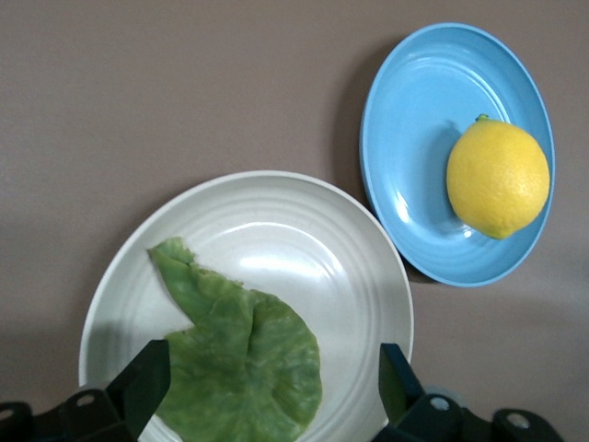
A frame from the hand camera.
Query: Looking at this photo, what's the depth of the leaf @ (240, 354)? Report lengths in mm. A rough figure will do.
Result: 200 mm
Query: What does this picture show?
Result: It shows a green leaf on a white plate and a lemon on a blue plate, with a black gripper at the bottom edge.
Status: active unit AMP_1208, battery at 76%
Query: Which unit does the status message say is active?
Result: The active unit is AMP_1208.
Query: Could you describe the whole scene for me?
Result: Two plates sit on a plain brownish-grey surface. The white round one holds a green leaf that looks like lettuce, and the blue oval one holds a yellow lemon. Two black gripper fingers reach in from the bottom corners of the view.
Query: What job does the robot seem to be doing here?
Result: It seems to be handling food on plates, perhaps getting ready to pick up the green leaf.
